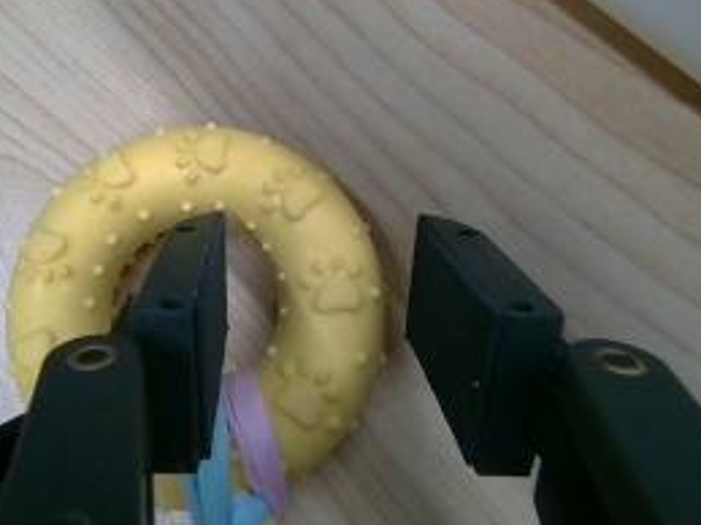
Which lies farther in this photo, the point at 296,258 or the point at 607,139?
the point at 607,139

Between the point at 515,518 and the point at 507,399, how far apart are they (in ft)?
0.16

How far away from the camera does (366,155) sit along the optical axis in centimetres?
12.5

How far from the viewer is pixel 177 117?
0.12m

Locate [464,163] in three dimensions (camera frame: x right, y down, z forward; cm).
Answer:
(2.3, -2.1, 12.6)

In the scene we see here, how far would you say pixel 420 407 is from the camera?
0.378 feet

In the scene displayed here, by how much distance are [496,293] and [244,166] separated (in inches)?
1.91

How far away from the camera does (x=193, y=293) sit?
0.07m

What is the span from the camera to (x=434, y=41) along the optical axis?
131 mm

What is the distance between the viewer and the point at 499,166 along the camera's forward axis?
0.413 ft

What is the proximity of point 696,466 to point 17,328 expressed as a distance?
8.7 centimetres

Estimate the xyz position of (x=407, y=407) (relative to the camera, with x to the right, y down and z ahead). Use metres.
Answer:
(0.010, 0.027, 0.115)

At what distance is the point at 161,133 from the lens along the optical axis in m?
0.10

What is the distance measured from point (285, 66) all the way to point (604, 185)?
0.07 meters

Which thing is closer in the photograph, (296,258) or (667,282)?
(296,258)

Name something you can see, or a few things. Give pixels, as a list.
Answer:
- yellow ring [293, 244]

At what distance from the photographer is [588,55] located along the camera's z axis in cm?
13.2
